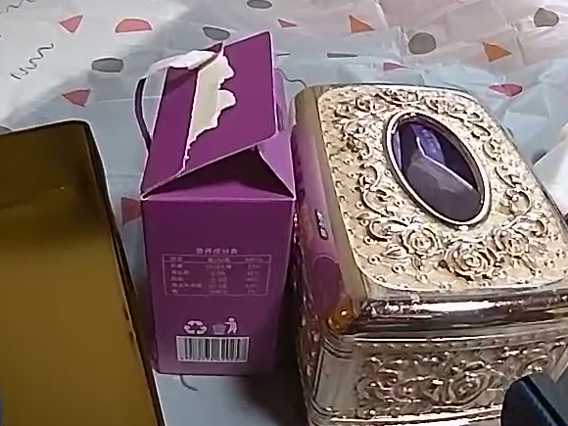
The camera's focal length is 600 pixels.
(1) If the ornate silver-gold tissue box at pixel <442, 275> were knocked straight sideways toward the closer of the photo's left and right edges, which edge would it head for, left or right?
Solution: right
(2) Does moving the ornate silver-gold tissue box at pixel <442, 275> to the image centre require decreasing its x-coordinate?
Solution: yes
